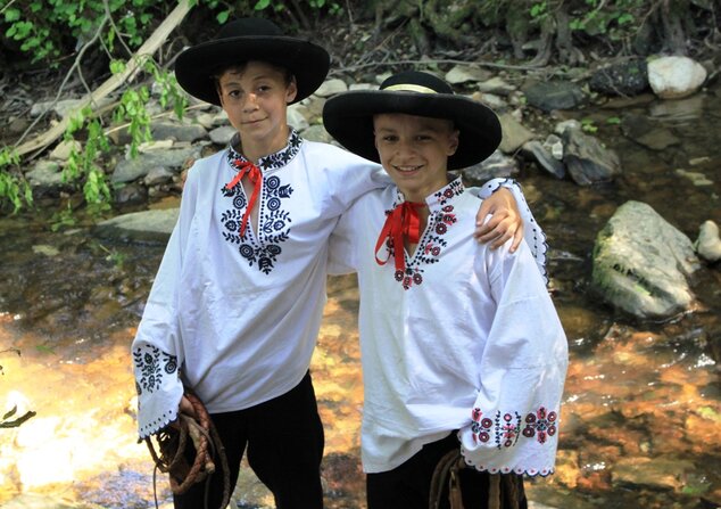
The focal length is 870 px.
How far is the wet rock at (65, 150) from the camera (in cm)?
765.2
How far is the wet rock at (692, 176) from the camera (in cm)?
641.0
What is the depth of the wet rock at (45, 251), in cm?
632.8
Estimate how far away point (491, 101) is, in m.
7.871
